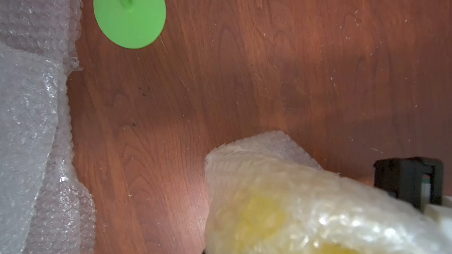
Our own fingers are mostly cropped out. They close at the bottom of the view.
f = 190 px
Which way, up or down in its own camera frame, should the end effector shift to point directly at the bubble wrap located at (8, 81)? Up.
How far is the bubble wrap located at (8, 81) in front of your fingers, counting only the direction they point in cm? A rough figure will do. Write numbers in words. Thirteen centimetres.
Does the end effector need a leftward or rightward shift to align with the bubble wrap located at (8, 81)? Left.
